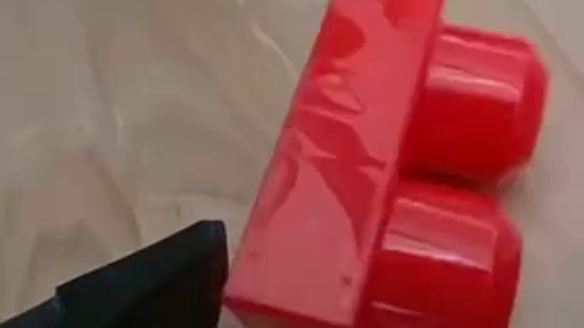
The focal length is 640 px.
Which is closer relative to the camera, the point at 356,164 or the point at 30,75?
the point at 356,164

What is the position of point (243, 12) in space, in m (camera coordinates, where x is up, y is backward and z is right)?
(0.038, -0.161, -0.012)

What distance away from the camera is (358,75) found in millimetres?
105

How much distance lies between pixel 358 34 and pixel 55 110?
0.290 feet

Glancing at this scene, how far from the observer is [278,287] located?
3.67 inches

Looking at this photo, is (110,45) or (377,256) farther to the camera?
(110,45)

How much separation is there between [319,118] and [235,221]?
4.0 centimetres

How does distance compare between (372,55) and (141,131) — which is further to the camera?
(141,131)

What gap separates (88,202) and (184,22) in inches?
2.02

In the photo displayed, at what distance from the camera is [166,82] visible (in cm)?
15.7

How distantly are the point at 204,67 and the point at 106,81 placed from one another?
2.6 centimetres

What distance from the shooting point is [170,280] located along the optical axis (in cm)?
8.6

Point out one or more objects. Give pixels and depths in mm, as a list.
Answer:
- red two-stud brick (387,190): 96 mm

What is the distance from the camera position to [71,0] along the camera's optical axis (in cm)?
18.0

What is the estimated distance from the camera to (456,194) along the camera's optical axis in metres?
0.102

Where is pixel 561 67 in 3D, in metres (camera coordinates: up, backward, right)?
(0.021, -0.129, 0.058)

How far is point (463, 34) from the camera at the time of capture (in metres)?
0.110

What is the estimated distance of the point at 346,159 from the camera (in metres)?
0.099
